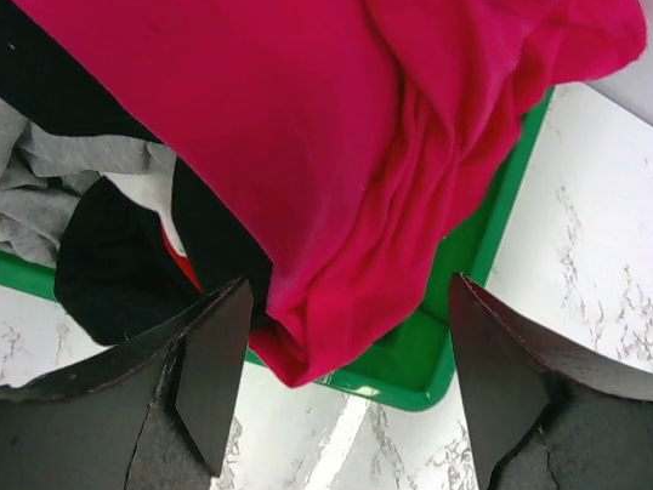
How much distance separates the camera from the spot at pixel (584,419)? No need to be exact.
6 cm

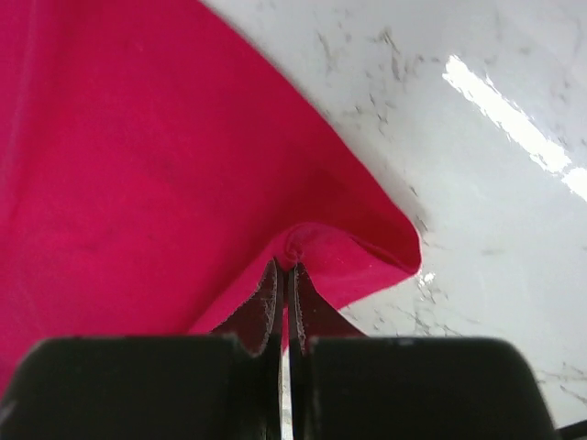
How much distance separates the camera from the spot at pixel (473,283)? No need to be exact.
21 cm

